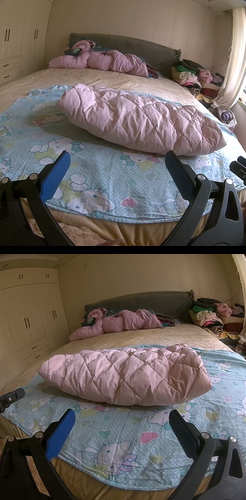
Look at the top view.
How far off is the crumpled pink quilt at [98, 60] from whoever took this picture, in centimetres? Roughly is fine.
128 centimetres
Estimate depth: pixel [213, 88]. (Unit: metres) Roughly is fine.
1.39 metres
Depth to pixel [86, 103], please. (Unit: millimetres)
266 millimetres
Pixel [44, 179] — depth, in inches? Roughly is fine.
2 inches
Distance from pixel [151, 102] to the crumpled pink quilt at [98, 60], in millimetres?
1200 millimetres
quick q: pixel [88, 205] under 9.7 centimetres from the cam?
no
